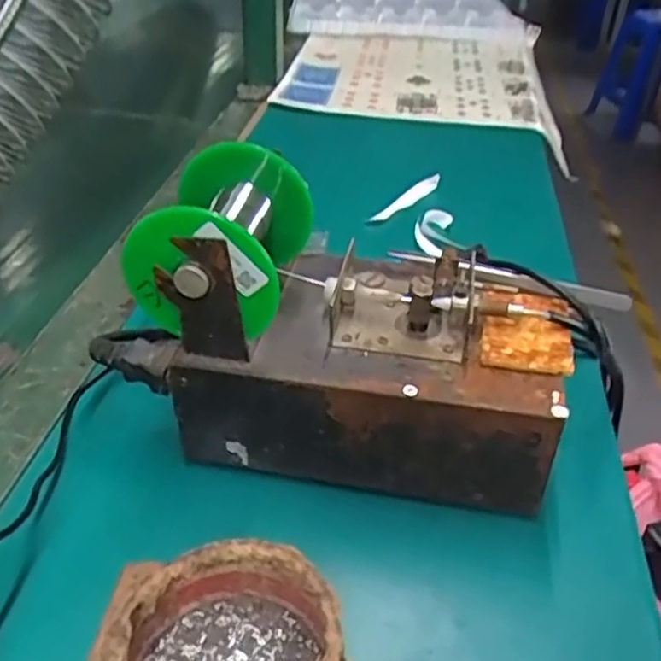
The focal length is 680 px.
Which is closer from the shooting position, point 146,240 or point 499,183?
point 146,240

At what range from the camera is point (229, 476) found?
1.136 ft

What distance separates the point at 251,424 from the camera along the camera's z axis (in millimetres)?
327

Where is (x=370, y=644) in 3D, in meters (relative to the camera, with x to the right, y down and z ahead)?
(0.016, 0.128, 0.280)

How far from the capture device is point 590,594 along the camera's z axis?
0.306 meters

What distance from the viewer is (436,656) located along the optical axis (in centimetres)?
27.6

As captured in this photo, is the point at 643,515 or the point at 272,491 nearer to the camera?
the point at 272,491

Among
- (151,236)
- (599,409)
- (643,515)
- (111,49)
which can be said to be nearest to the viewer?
(151,236)

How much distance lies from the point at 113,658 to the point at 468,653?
139mm

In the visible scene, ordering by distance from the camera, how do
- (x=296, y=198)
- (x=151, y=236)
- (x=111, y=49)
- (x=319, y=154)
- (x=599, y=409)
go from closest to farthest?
(x=151, y=236) < (x=296, y=198) < (x=599, y=409) < (x=319, y=154) < (x=111, y=49)

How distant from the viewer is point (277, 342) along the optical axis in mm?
325

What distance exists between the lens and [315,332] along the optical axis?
0.334 metres

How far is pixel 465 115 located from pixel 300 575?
0.752m

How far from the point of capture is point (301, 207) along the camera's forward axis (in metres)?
0.341

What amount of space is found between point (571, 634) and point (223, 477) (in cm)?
17.6

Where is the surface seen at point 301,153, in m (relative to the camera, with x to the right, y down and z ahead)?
(-0.033, -0.200, 0.772)

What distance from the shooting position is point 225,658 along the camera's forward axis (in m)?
0.269

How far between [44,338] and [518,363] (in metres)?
0.291

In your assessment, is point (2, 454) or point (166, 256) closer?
point (166, 256)

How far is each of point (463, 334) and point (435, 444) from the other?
0.178ft

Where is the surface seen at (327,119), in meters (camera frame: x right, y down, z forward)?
(-0.003, -0.231, 0.748)

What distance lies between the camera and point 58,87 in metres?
0.437
